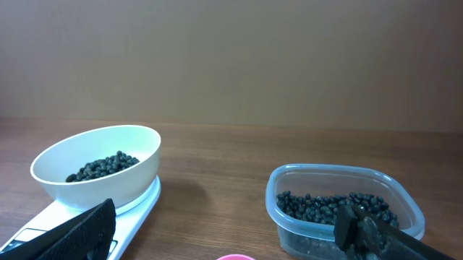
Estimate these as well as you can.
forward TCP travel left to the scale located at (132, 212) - 176 millimetres
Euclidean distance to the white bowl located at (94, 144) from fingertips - 377 millimetres
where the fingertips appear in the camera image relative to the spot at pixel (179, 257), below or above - above
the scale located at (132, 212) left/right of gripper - left
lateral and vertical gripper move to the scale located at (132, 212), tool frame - left by 136 millimetres; down by 171 millimetres
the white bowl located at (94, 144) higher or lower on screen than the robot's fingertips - higher
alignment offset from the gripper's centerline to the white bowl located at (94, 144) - left by 230 millimetres; down by 116 millimetres
